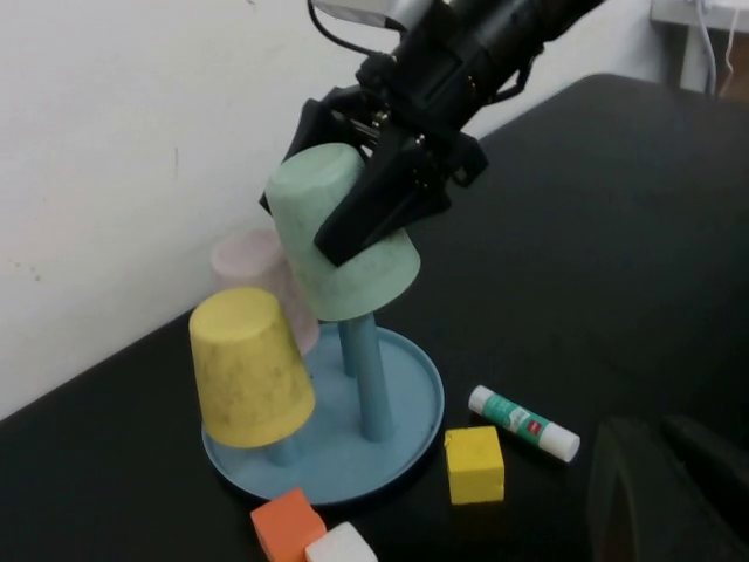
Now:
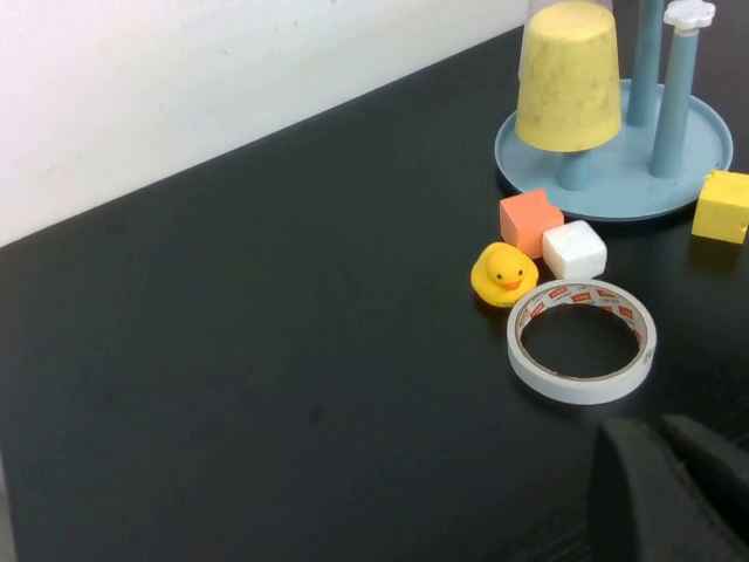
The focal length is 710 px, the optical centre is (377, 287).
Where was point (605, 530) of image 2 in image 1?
on the gripper
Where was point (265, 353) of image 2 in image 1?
out of view
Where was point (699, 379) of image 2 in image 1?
out of view
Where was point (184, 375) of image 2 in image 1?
out of view
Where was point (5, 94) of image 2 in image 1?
out of view
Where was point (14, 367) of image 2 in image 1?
out of view
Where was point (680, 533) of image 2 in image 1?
on the gripper
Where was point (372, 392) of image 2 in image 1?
out of view
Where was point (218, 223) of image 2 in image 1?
out of view
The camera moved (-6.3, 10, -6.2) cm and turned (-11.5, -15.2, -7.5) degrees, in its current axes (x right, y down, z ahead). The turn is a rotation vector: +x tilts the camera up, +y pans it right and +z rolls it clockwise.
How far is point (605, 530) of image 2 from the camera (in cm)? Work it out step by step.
Same point in image 1: it moves with the camera, so can't triangulate
Estimated depth ≈ 10.8 cm
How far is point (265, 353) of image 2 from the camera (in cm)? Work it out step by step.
Same point in image 1: out of view, so can't triangulate
Estimated depth ≈ 50.8 cm
